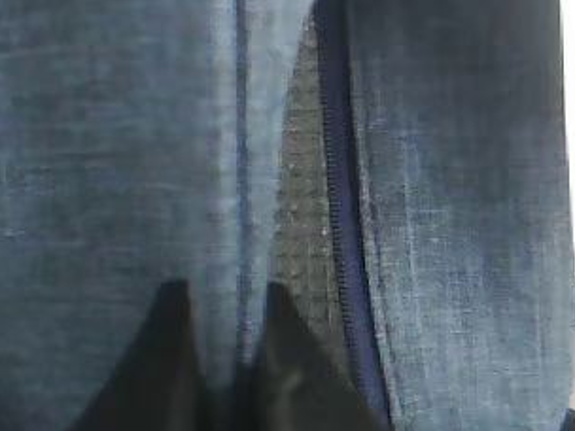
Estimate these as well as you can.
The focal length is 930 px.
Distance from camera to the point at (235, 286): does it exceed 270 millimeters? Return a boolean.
false
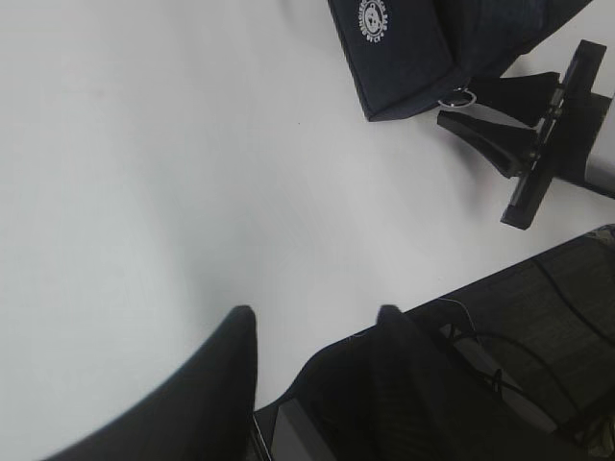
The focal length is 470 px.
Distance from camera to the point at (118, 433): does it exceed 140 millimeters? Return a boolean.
false
